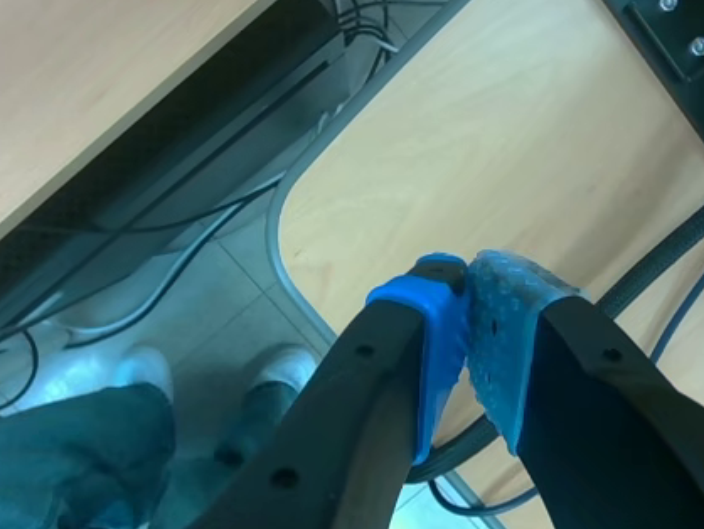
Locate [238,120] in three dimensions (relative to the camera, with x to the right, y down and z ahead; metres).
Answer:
(-0.095, -0.122, 0.567)

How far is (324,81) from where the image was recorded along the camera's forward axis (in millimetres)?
712

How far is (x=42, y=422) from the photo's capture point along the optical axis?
828 millimetres

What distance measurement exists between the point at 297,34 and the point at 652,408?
0.50 m

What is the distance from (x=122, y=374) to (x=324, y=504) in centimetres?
113.4

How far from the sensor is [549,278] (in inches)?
4.48

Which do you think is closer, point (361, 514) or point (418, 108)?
point (361, 514)

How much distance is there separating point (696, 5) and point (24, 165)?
383mm

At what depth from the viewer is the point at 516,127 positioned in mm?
368

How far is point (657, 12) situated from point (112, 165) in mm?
400

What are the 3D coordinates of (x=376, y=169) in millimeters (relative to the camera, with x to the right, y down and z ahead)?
(14, -53, 372)

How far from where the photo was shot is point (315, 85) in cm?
69.8

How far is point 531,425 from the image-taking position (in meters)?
0.11

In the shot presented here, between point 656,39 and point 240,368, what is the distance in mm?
935

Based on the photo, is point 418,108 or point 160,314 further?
point 160,314

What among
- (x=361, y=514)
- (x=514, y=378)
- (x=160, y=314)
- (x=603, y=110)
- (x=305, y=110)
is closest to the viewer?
(x=361, y=514)

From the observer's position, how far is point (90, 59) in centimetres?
38.0

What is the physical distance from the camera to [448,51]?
364mm

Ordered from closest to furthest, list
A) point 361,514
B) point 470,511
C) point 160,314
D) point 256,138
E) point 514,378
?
point 361,514 < point 514,378 < point 470,511 < point 256,138 < point 160,314

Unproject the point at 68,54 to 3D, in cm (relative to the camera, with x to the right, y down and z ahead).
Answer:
(-15.7, -11.7, 38.0)

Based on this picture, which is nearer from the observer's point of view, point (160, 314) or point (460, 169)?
point (460, 169)

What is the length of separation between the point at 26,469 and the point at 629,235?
66.1cm

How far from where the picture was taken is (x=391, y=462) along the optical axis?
0.313 ft
